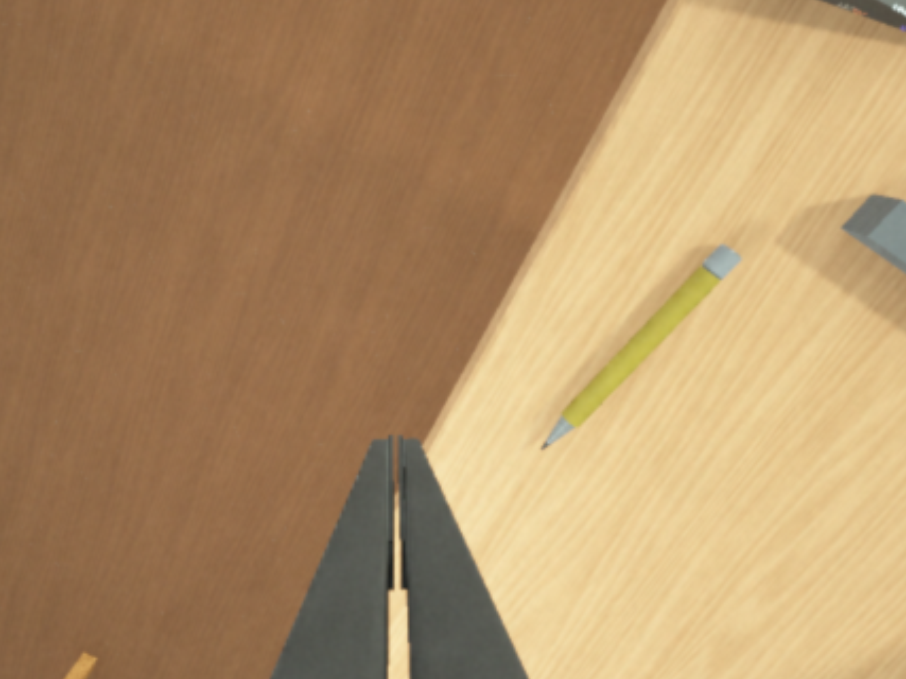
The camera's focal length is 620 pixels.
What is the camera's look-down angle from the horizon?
70 deg

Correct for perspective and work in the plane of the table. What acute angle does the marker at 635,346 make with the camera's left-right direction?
53 deg

